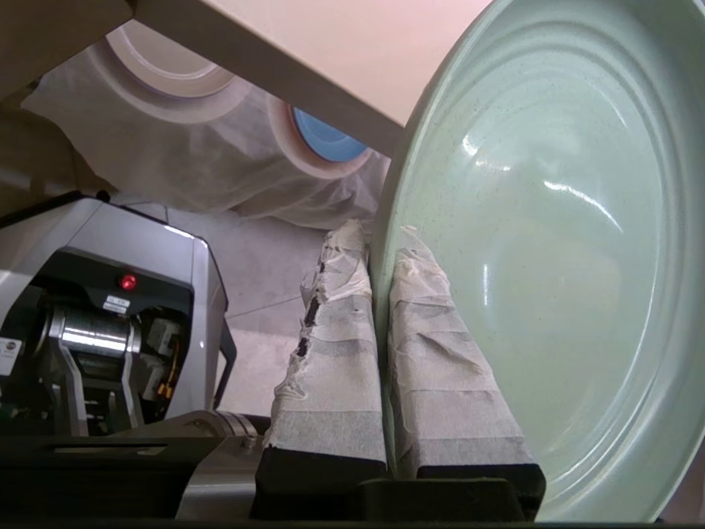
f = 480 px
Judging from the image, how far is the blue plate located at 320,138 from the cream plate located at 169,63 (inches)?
Approx. 9.9 inches.
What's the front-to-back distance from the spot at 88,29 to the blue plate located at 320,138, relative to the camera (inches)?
Approx. 19.9 inches.
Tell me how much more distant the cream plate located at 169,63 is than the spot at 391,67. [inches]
Approx. 11.9 inches.
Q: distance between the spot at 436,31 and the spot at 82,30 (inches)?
Approx. 8.1 inches.
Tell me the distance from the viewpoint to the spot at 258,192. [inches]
Approx. 31.6 inches.
